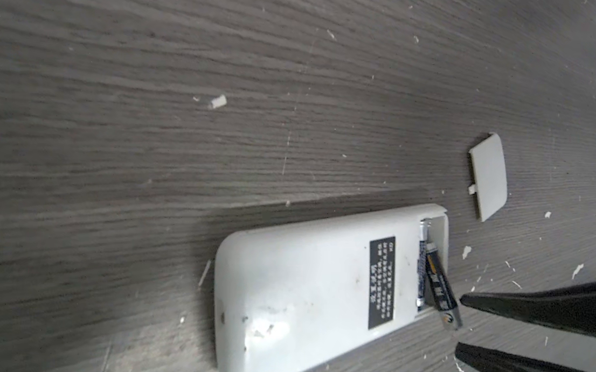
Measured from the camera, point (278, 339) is 12.8 centimeters away.
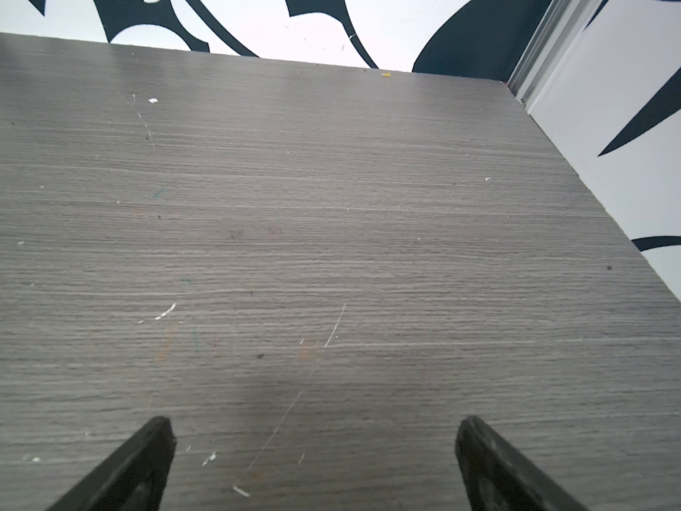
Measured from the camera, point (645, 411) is 16.9 centimeters away.
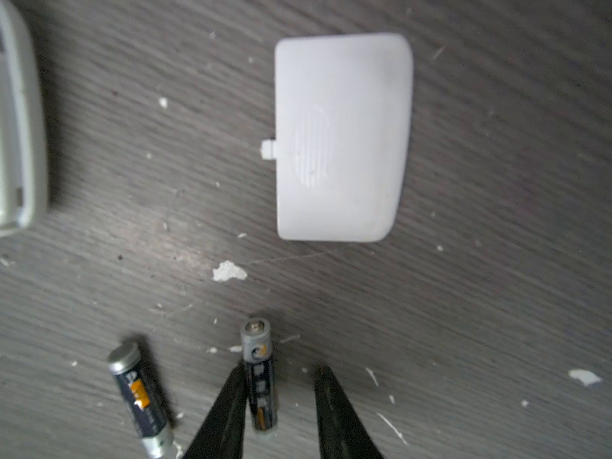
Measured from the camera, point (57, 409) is 9.3 centimeters away.
